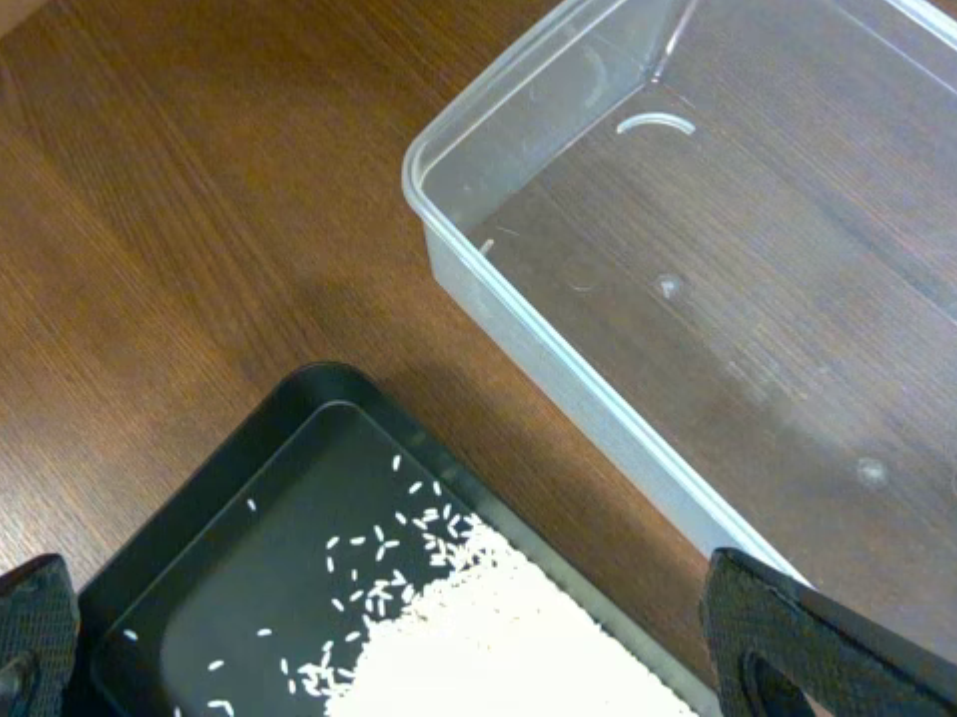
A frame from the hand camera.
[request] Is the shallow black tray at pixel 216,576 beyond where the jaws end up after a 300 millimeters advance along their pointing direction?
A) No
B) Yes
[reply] A
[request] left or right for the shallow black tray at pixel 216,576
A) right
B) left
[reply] B
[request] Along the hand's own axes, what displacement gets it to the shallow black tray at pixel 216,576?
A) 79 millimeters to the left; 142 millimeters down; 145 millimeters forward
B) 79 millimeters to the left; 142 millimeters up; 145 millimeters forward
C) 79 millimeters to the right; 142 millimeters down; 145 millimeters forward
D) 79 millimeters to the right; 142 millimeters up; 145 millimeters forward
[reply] A
